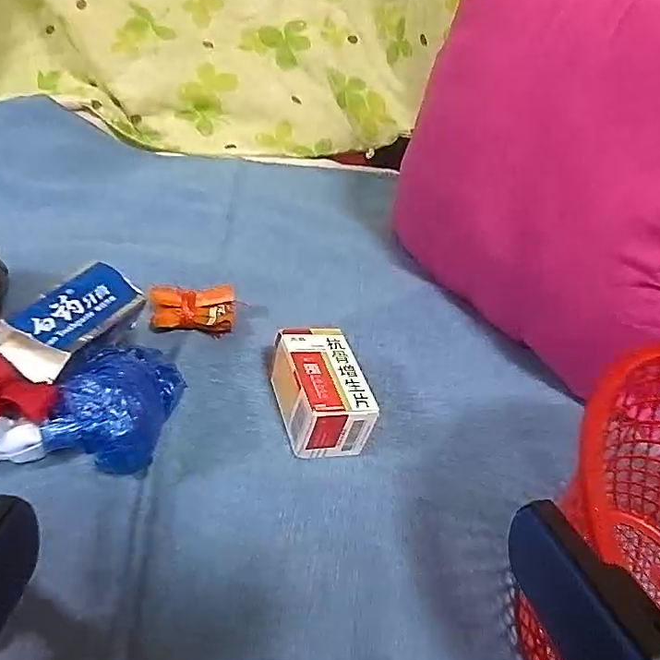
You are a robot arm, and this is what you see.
If this photo were mirrored left to right, would the orange wrapper end up on the right half?
yes
If this photo were rotated 180 degrees, would the orange wrapper end up right of centre?
yes
